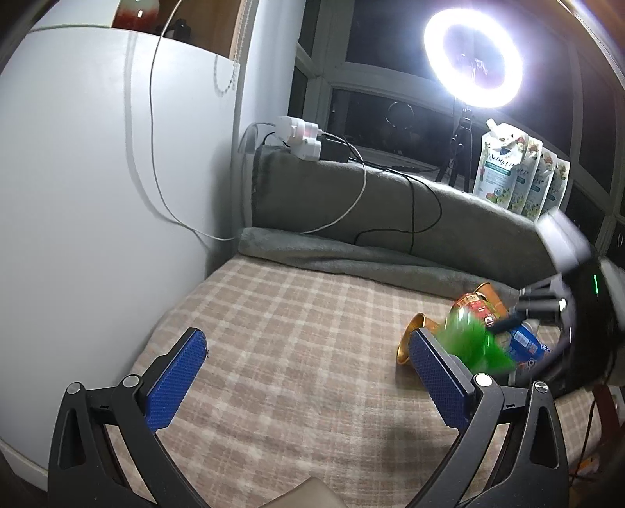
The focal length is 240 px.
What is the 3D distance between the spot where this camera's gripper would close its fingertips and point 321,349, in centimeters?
17.8

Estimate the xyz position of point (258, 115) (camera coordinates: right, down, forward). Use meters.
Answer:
(-0.115, -0.331, 0.470)

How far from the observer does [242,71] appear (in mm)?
352

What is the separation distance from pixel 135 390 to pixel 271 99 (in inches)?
25.00

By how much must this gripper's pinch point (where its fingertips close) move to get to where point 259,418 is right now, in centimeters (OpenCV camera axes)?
(-4.8, 12.2, 6.7)

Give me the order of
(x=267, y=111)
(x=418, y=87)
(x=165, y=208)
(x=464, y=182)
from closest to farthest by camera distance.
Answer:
(x=165, y=208)
(x=464, y=182)
(x=267, y=111)
(x=418, y=87)

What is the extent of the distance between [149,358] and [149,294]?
0.105 metres

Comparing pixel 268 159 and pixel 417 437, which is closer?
pixel 417 437

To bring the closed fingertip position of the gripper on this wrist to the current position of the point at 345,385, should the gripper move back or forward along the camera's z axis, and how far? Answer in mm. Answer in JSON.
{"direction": "forward", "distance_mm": 114}

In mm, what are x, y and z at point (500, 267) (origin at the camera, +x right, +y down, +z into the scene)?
(418, 16, 403)

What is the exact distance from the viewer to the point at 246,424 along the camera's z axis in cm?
18.8

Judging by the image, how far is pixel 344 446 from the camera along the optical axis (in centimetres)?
17.9

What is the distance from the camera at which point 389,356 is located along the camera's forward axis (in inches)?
11.40

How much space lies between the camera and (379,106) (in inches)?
37.30

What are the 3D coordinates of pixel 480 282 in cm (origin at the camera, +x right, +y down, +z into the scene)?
(34.8, 4.6, 39.6)

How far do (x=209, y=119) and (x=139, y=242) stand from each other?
232mm

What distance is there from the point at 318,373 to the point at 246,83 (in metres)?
0.517

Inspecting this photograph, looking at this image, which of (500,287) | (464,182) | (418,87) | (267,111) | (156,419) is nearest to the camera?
(156,419)

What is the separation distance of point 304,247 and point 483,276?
1.292 ft

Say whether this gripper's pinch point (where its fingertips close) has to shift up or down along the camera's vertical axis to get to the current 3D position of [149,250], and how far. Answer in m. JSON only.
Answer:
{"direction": "up", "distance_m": 0.048}

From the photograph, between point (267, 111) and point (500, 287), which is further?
point (267, 111)

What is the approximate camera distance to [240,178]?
455 millimetres

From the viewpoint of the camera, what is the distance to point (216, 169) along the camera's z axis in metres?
0.407

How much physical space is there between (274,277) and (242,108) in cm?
34.1

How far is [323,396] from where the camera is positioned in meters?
0.230

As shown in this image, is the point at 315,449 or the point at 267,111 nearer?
the point at 315,449

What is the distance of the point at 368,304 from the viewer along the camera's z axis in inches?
14.90
